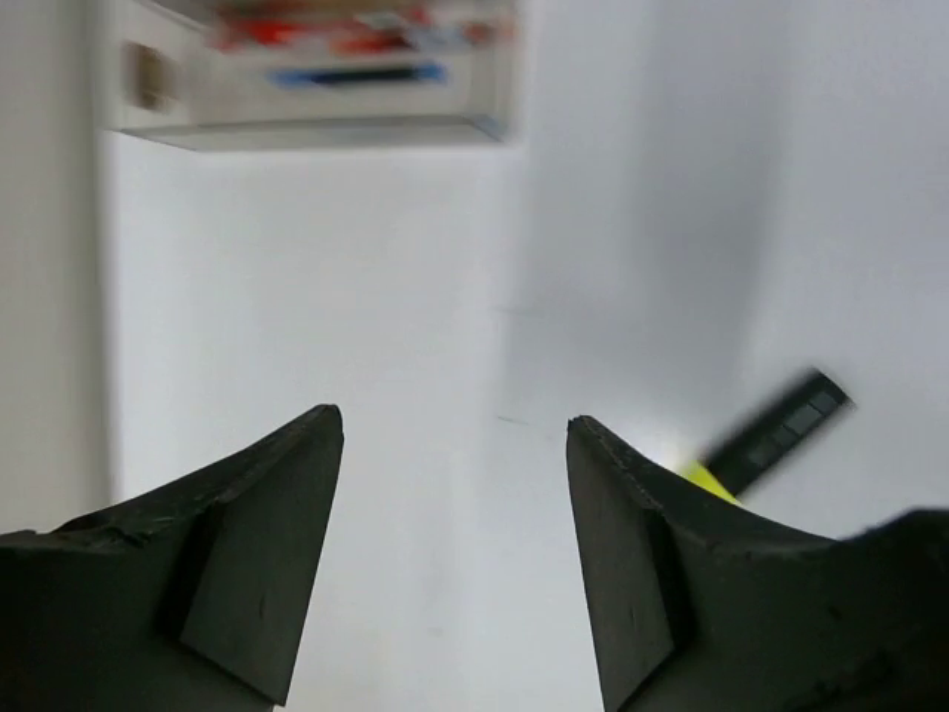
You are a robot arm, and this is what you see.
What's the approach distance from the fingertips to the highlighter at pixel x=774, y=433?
about 0.073 m
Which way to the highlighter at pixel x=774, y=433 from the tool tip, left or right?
right
